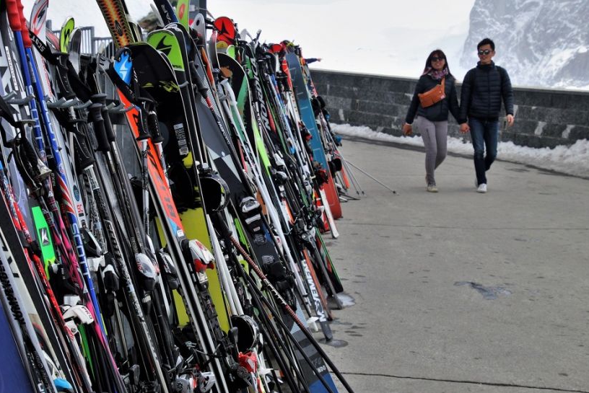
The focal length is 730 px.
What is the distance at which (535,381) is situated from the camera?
3.81 meters

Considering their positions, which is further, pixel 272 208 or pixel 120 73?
pixel 272 208

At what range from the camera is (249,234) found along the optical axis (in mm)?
3702

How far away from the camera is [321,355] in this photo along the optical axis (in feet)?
11.0

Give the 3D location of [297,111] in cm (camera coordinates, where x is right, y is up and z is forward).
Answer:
(3, 86, 735)

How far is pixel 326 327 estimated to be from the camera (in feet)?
14.3

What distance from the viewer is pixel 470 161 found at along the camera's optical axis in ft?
41.8

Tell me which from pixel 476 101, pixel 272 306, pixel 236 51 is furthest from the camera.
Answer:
pixel 476 101

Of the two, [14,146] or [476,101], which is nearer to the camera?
[14,146]

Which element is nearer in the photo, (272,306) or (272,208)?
(272,306)

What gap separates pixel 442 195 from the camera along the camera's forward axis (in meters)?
9.41

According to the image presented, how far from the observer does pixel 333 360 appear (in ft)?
13.3

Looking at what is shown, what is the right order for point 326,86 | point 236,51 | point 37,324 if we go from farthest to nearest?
point 326,86
point 236,51
point 37,324

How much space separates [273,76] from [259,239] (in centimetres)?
299

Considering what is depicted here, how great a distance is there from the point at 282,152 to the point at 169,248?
126 inches

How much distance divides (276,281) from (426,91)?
5.94 meters

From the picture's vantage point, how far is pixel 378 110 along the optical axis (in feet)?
52.7

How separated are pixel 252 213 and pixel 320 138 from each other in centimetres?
415

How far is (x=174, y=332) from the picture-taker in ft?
8.77

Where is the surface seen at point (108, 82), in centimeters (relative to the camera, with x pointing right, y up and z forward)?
(-69, 42, 272)

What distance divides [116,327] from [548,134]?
1158cm

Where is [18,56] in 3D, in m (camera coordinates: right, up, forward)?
(-0.76, 0.39, 2.03)

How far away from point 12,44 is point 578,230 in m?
6.72
